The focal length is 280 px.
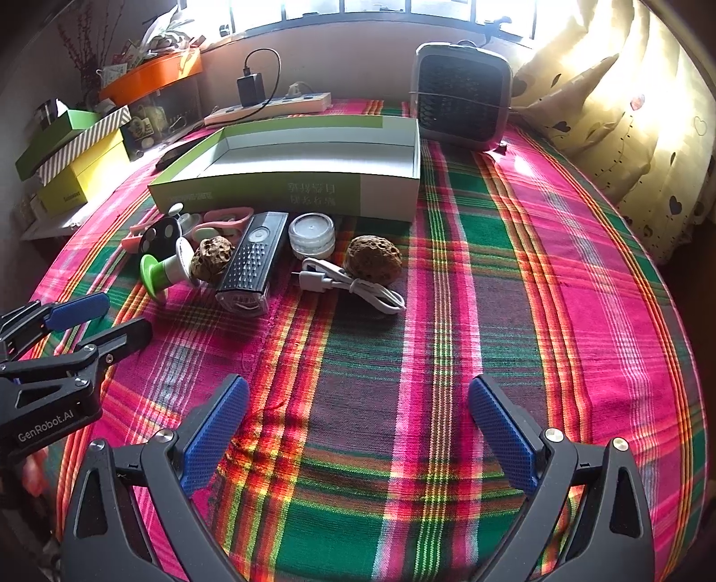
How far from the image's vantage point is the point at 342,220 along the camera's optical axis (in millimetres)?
187

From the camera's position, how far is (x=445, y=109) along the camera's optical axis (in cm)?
24.7

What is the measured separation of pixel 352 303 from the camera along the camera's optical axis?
5.71 inches

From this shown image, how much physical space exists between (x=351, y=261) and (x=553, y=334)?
0.12m

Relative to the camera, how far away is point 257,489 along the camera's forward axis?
88 mm

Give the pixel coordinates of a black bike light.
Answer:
(253, 264)

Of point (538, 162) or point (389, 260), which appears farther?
point (538, 162)

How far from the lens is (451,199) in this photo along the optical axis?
0.674 feet

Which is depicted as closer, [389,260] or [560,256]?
[389,260]

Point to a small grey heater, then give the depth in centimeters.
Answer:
(461,99), 22.8 centimeters

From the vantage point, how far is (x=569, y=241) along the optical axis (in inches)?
6.95

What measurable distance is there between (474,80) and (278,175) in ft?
0.79

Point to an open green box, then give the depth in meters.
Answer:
(287, 190), 0.179 meters

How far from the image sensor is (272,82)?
48.4 centimetres

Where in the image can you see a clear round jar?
(312,233)

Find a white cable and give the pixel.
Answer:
[354,287]

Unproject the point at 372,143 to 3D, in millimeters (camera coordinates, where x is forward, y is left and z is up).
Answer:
(271, -18, 174)

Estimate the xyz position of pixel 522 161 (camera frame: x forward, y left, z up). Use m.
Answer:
(0.276, -0.215, 0.179)

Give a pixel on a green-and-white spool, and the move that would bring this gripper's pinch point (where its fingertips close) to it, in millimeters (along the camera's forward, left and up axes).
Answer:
[161,269], offset (5, 117, 55)

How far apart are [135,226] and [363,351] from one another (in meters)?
0.23

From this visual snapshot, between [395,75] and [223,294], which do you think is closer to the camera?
[223,294]

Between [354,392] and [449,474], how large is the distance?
0.180ft

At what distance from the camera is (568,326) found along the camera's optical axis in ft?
0.42
